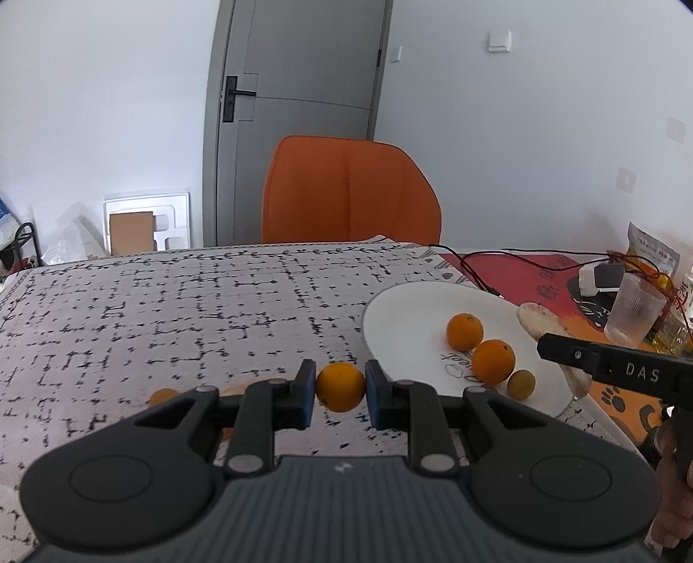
1. i need the depth for the smaller yellowish fruit @ (520, 383)
Approximately 24.1 centimetres
2. Kindly provide the distance between the orange chair @ (350, 194) and the smaller yellowish fruit @ (520, 383).
Approximately 64.1 centimetres
3. How far is the white plate @ (412, 313) from me, looking through this camera?
Approximately 32.4 centimetres
4. distance from camera to the spot at pixel (543, 268)?
Approximately 59.5 centimetres
5. distance camera the spot at pixel (300, 56)
Approximately 131.9 centimetres
6. closest to cam between the spot at pixel (384, 126) and the orange chair @ (350, 194)?
The orange chair @ (350, 194)
